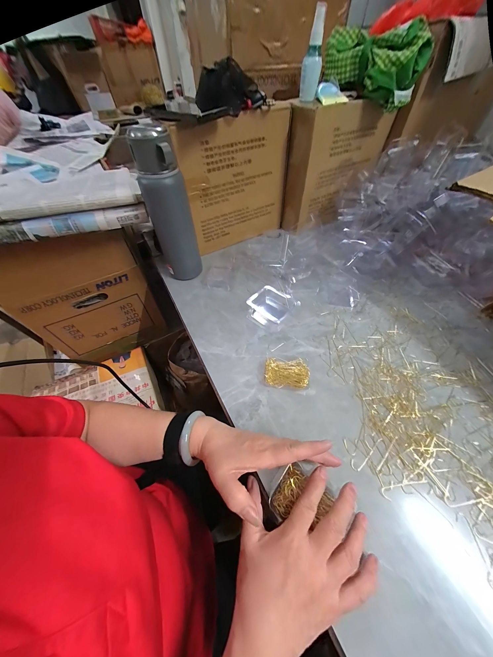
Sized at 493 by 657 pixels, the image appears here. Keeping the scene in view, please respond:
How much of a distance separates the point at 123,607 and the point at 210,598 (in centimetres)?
20.1

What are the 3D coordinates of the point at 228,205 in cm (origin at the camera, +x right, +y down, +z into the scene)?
(-4.6, -31.5, 55.0)

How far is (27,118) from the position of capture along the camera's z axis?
108.2 centimetres

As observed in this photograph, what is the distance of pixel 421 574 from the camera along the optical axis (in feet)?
0.743

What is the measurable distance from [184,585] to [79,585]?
176mm

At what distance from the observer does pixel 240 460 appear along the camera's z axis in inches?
9.33

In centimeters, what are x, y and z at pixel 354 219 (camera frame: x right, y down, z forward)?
(28.7, -29.2, 57.1)

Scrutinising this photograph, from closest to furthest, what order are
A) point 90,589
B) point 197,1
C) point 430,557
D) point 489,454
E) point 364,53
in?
point 90,589 < point 430,557 < point 489,454 < point 364,53 < point 197,1

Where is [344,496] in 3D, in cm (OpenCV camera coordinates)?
(10.9, 18.6, 23.6)

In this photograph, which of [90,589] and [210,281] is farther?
[210,281]

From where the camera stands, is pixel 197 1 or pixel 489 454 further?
pixel 197 1

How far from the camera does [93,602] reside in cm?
15.6

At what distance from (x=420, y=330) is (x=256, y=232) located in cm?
48.0

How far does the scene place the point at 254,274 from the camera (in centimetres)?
54.5

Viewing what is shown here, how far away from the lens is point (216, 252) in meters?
0.611

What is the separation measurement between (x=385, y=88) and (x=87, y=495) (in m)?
0.839

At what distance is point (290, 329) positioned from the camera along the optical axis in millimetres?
433

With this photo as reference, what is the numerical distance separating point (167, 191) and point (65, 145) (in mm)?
862

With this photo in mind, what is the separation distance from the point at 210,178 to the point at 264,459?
1.813ft

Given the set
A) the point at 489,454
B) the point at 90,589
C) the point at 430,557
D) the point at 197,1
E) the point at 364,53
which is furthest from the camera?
the point at 197,1

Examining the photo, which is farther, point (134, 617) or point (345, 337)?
point (345, 337)

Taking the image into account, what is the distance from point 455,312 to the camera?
45.1 cm

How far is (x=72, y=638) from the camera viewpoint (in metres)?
0.140
